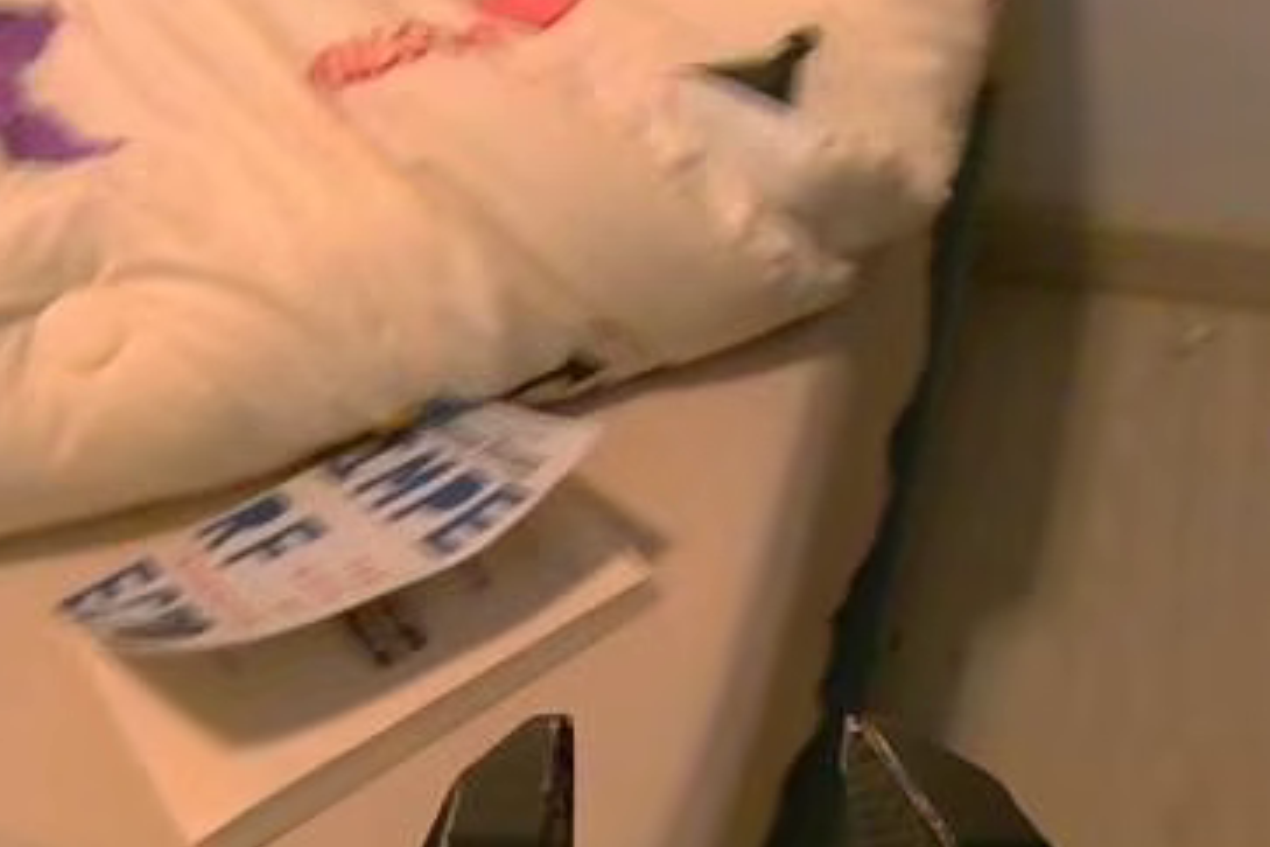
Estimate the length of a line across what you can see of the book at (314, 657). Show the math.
True size ≈ 20.0 cm
Opposite edges: (141, 762), (582, 497)
Apparent size = √((582 - 141)² + (762 - 497)²) = 514 px
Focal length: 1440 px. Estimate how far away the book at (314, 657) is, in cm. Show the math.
Depth = focal length × true size / apparent size = 1440 × 20.0 / 514 = 56.0 cm
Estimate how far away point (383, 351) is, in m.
0.576
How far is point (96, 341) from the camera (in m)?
0.565
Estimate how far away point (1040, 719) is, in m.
0.966
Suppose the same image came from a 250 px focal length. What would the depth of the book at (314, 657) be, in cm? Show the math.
Depth = focal length × true size / apparent size = 250 × 20.0 / 514 = 9.7 cm
